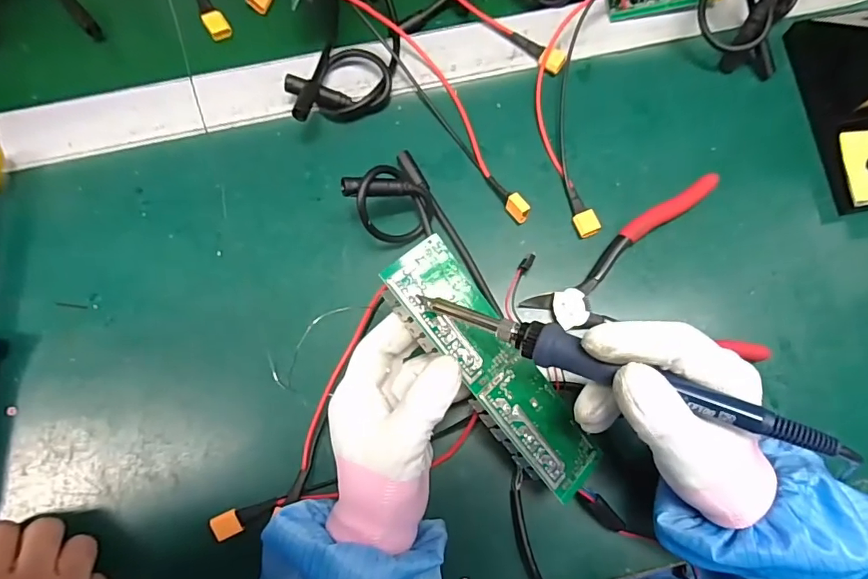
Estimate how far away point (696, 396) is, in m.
0.231
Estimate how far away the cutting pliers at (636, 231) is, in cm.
37.1
